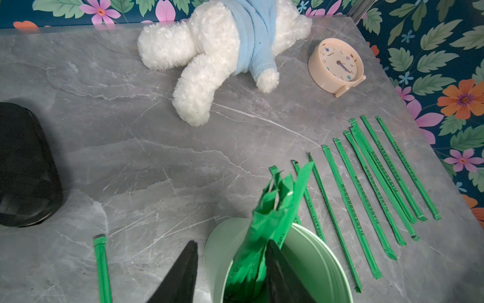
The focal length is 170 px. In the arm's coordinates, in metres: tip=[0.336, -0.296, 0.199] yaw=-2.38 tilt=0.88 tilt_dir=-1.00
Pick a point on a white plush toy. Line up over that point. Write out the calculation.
White plush toy: pixel (220, 51)
Where the gripper would land: (207, 234)
Gap right in the image: about -0.002 m
Gap up in the image: about 0.249 m
Image right, in the arm's axes = (cos(yaw), sin(yaw)) = (cos(-2.38), sin(-2.38)) = (-0.724, -0.690)
Image up, in the arm's axes = (-sin(yaw), cos(yaw)) = (0.690, -0.724)
Move = gap right * image right + gap up * image up = -0.002 * (-0.724, -0.690) + 0.249 * (0.690, -0.724) = (0.173, -0.179) m
Goal = tip + move = (0.336, -0.296) + (0.173, -0.179) = (0.509, -0.475) m
Distance to move = sqrt(0.173^2 + (-0.179)^2) = 0.249 m
Lined up before the move (within 0.02 m)? 0.249 >= 0.02, so no
